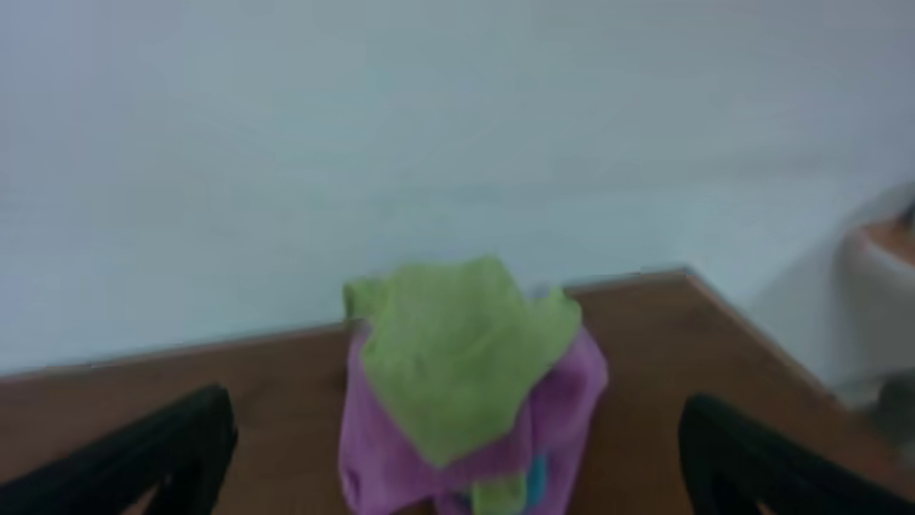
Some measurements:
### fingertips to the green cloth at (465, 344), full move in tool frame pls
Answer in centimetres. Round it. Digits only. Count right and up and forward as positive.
1, -13, 21

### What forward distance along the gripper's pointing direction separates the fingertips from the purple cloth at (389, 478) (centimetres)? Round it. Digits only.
17

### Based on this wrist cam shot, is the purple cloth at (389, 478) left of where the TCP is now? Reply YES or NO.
YES

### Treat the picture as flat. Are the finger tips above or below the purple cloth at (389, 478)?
above

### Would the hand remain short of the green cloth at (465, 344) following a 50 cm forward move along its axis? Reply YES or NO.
NO

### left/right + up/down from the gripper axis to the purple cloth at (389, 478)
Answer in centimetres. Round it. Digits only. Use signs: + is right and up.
-5, -22

